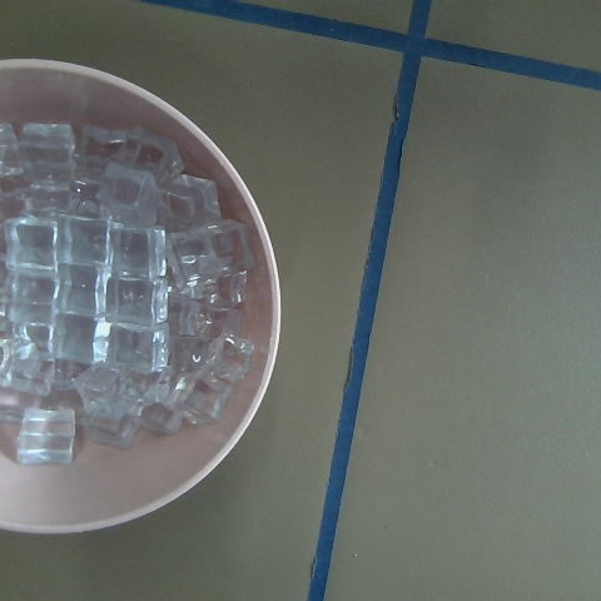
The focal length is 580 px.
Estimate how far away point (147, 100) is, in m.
0.24
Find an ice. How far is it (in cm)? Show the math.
Pixel: (48, 431)
Endpoints: (46, 410), (46, 462)
Apparent span = 462 - 410 = 52 px
Physical span ~ 2.6 cm
Depth = focal length * physical span / apparent span = 580 * 2.6 / 52 = 29.0 cm
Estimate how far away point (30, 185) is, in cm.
28.2
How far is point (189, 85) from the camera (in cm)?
32.7
